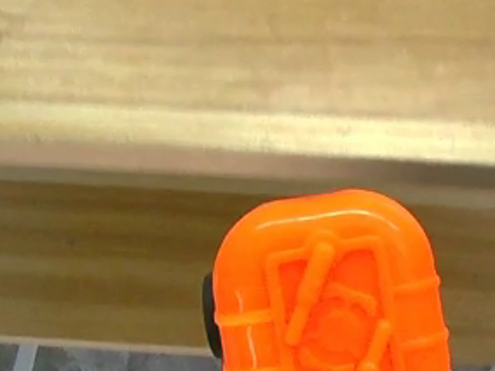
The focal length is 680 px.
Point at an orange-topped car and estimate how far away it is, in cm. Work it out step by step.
Location: (335, 337)
Opposite edges: (222, 344), (439, 307)
Size in pixels = √((439 - 222)² + (344 - 307)²) = 220 px
True size ≈ 2.5 cm
Depth = focal length · true size / size in pixels = 680 · 2.5 / 220 = 7.7 cm
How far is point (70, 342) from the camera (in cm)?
30.3
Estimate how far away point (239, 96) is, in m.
0.154
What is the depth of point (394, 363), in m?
0.078
